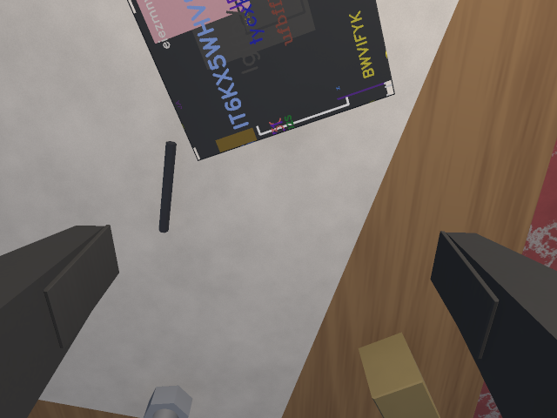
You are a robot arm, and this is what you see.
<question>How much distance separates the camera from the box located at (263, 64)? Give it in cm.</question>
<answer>Around 19.0 cm</answer>
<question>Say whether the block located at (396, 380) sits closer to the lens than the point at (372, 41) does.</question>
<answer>No</answer>
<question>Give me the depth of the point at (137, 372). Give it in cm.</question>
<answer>Around 37.2 cm</answer>
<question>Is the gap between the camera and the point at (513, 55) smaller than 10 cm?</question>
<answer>No</answer>
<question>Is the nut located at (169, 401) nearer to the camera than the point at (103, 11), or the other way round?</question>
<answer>The point at (103, 11)</answer>
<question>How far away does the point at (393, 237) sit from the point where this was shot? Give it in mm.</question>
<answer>Around 316 mm</answer>
